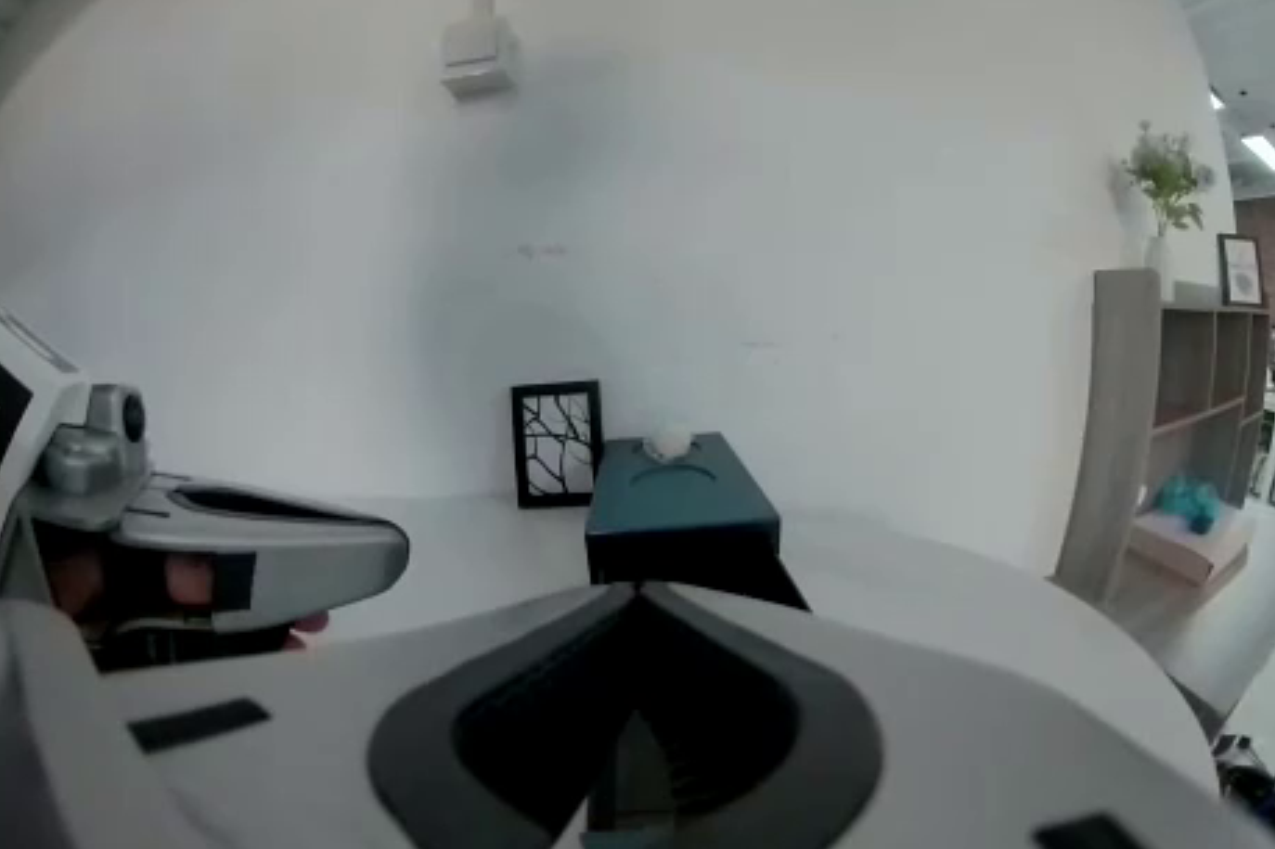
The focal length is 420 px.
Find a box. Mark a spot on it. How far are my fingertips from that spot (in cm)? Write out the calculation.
Where the fingertips would meet: at (608, 570), depth ≈ 10.7 cm
Box: at (680, 502), depth ≈ 34.3 cm
Forward = object depth − fingertip depth = 34.3 − 10.7 = 23.6 cm
Right of the fingertips ≈ 4.6 cm
Down from the fingertips ≈ 5.6 cm
Distance = √(forward² + right² + down²) = √(23.6² + 4.6² + 5.6²) = 24.7 cm
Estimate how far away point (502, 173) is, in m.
0.489
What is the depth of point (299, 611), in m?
0.101
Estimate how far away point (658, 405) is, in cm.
52.4
